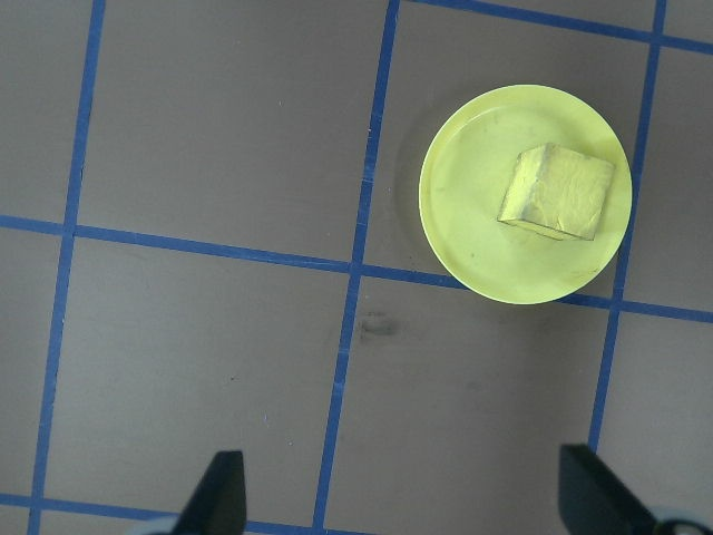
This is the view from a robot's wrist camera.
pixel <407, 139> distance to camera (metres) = 0.45
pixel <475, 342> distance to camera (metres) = 0.46
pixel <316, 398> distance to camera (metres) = 0.45
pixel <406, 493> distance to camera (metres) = 0.46
